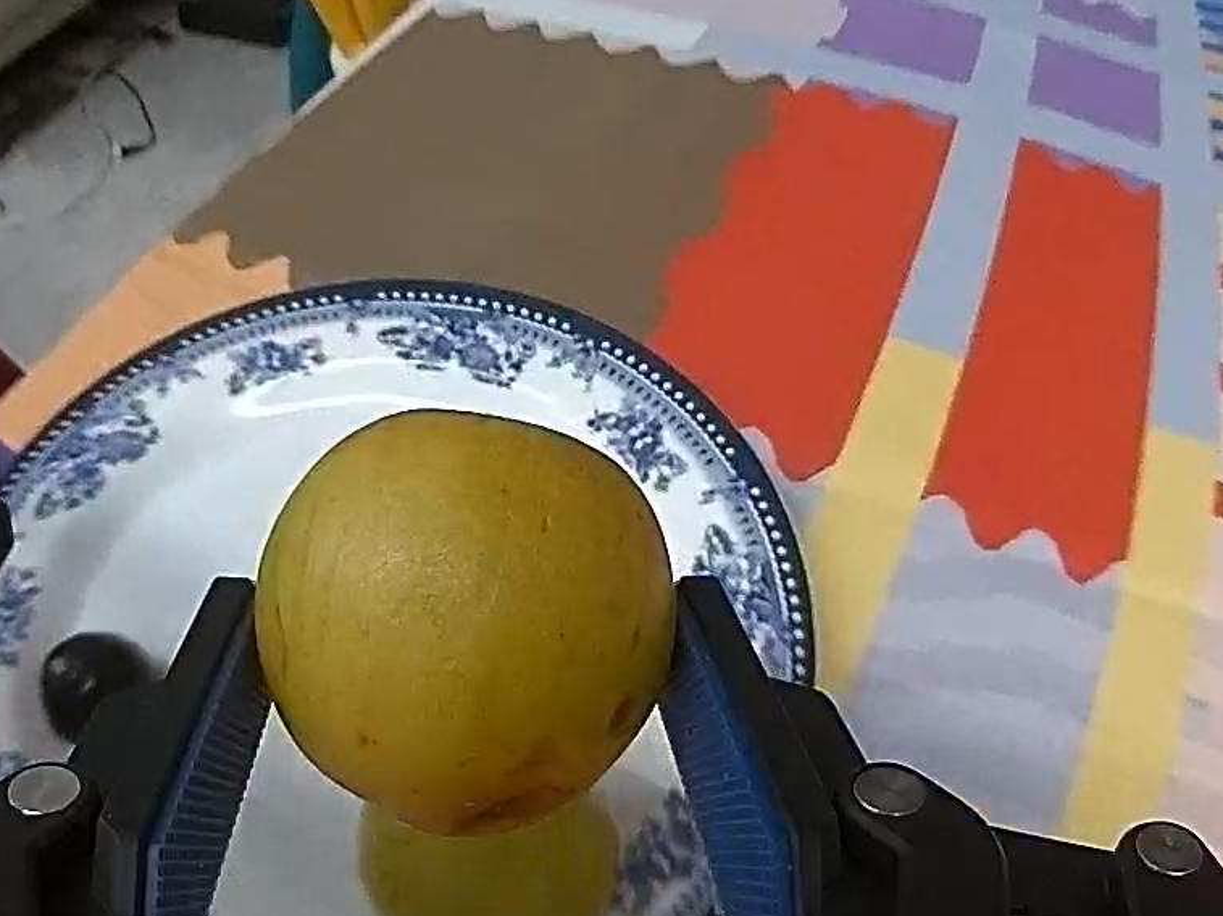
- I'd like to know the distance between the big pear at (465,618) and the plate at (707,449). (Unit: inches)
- The distance is about 6.2 inches.
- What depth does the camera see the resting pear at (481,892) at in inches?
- Approximately 6.0 inches.
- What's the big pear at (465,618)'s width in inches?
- 1.8 inches or so.
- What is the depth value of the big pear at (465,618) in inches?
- Depth: 3.8 inches.
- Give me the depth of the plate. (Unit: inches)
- About 9.6 inches from the camera.
